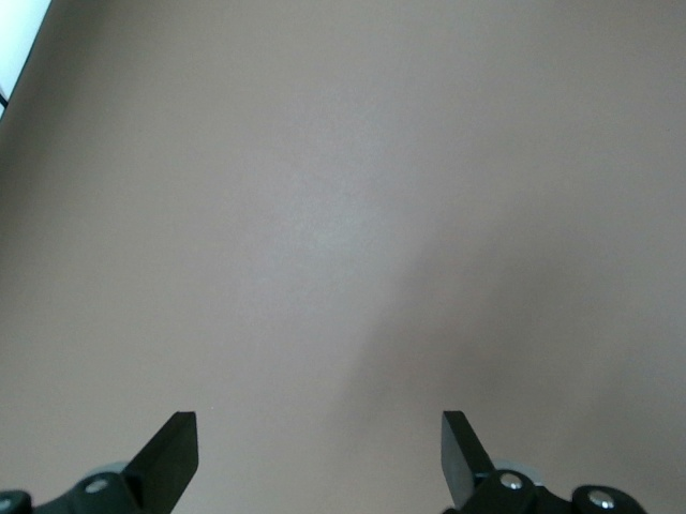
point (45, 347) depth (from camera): 18 in
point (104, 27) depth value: 17 in
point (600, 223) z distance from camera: 15 in
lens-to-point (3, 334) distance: 18 in
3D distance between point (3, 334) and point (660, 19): 29 in
